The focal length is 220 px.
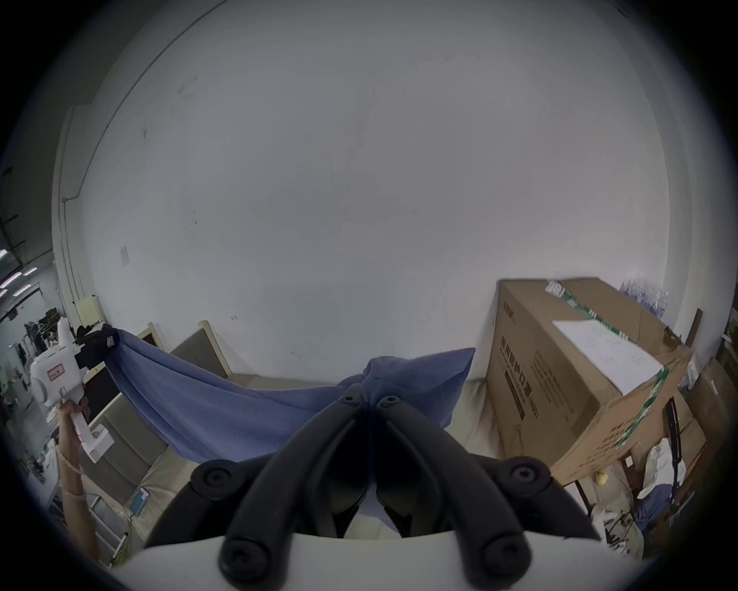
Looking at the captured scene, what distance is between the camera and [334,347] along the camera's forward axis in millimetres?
965

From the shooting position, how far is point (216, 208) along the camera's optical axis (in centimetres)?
79.7

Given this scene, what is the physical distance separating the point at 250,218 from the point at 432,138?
0.764 meters

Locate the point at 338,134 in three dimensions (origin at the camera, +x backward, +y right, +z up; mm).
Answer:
(-628, -107, 563)

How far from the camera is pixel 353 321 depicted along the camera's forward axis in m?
0.897

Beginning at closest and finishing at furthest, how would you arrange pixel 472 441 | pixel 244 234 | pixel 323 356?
pixel 472 441 < pixel 244 234 < pixel 323 356

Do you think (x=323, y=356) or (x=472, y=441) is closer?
(x=472, y=441)

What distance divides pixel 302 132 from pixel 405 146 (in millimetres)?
381

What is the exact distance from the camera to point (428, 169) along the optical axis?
0.630m

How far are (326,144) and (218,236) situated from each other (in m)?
0.642

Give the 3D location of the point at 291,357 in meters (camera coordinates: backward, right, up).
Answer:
(-1.040, -0.389, -0.311)

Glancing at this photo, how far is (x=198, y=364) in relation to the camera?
0.960 meters

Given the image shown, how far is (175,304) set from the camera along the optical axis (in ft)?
3.555

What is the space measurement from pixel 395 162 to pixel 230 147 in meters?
0.716

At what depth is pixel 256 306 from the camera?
0.957m

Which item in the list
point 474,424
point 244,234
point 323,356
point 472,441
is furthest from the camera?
point 323,356

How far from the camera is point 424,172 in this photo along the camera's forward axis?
0.637m

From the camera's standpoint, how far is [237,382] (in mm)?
1098

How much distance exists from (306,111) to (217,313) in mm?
1075

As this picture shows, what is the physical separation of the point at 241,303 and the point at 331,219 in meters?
0.621

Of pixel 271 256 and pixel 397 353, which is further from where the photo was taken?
pixel 397 353

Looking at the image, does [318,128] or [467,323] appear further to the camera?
[467,323]

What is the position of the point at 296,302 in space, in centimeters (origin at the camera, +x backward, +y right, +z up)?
(-90.6, -30.8, -2.7)
